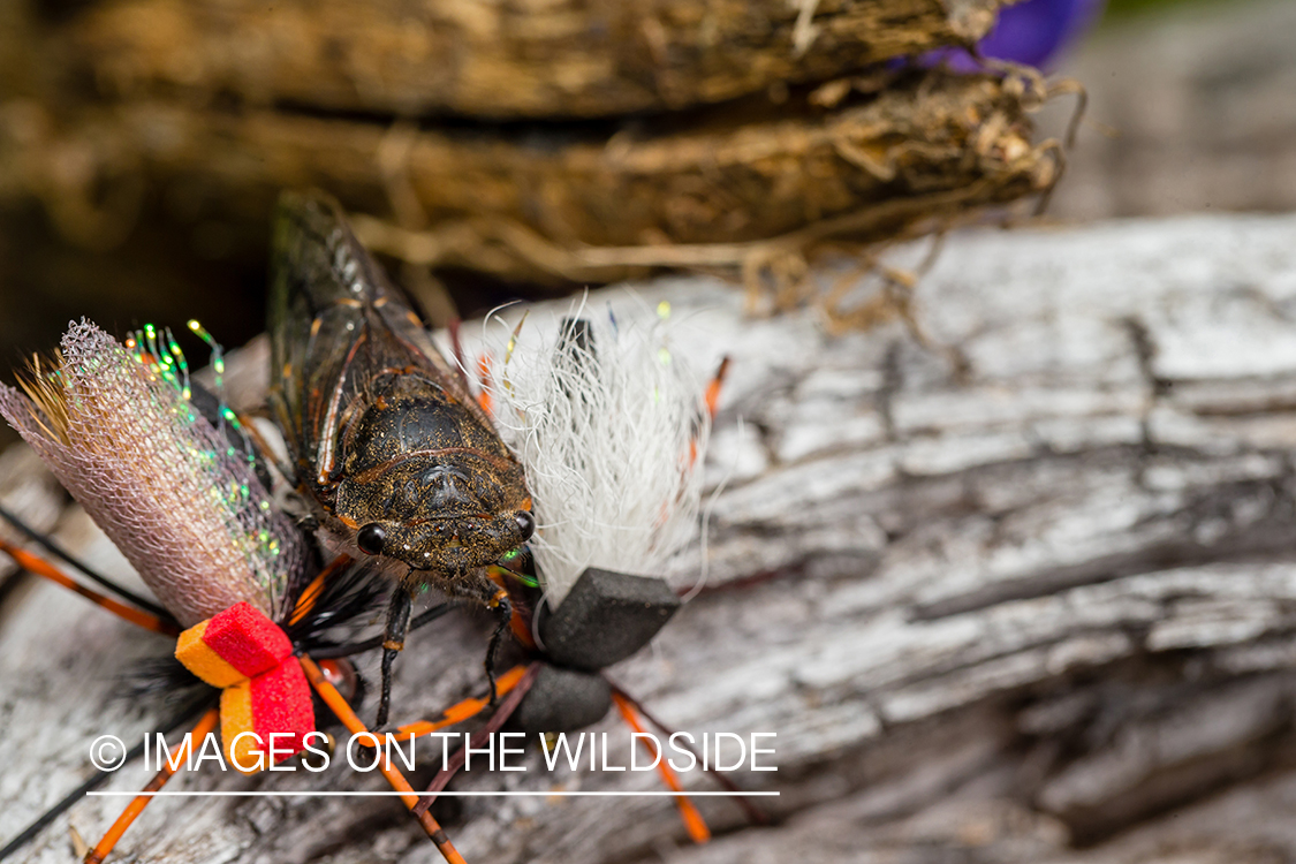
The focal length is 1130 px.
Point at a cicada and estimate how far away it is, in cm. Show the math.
Location: (385, 426)
Edge pixels: (283, 197), (494, 687)
Size in pixels = √((494 - 283)² + (687 - 197)²) = 533 px
True size ≈ 2.8 cm
Distance = focal length · true size / size in pixels = 1130 · 2.8 / 533 = 5.9 cm
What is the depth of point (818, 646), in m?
0.071
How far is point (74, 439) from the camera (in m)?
0.054
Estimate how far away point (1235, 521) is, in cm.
7.6
